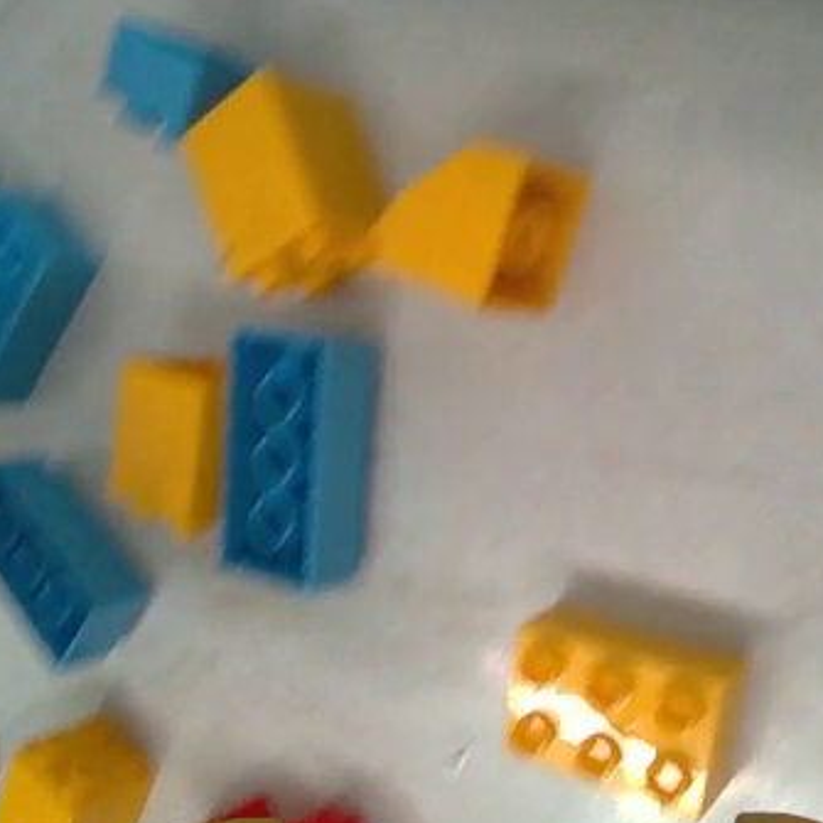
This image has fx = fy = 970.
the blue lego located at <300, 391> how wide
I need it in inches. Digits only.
1.4
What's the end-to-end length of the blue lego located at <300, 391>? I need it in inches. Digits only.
2.5
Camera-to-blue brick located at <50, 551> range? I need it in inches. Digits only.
11.6
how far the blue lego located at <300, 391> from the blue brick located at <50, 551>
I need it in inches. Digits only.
4.5
